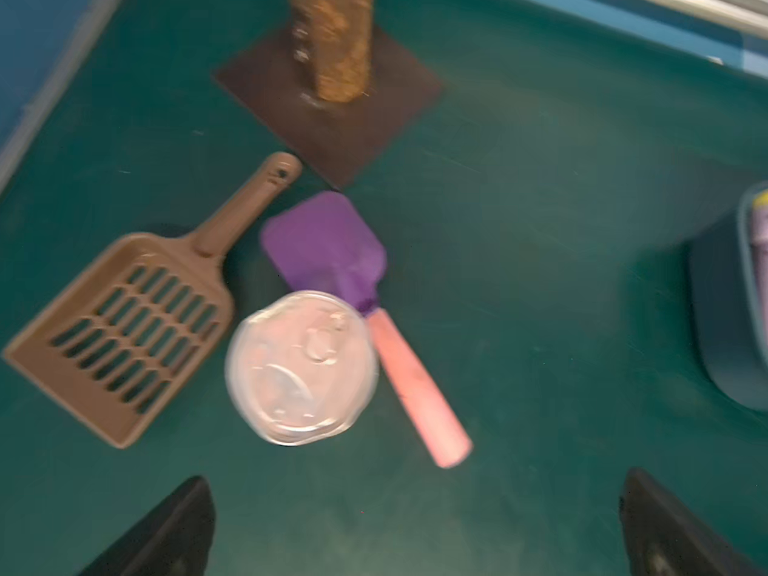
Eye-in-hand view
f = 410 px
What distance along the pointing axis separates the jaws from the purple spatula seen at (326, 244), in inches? Around 7.5 in
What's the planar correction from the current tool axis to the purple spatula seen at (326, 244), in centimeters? 6.3 cm left, then 4.3 cm down
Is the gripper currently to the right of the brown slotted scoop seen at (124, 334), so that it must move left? Yes
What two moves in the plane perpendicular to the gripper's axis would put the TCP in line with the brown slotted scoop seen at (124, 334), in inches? 7.4 in left, then 3.1 in down
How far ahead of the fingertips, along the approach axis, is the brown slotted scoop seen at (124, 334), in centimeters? Around 14.5 cm
